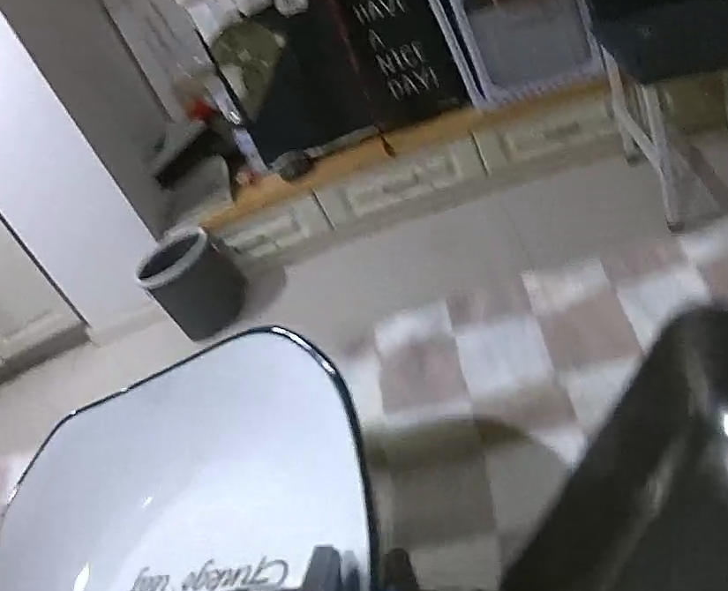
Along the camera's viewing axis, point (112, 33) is 1.95 metres out.
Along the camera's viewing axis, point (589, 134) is 1.73 metres out.
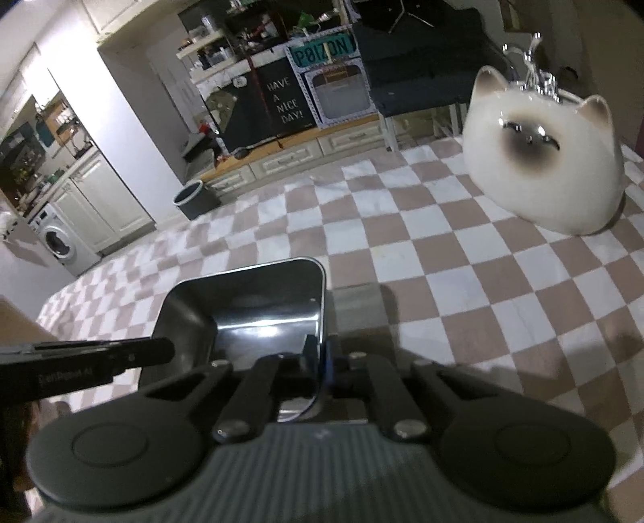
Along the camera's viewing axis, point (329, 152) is 1.77 metres out.
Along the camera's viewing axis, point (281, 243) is 0.30 metres out.
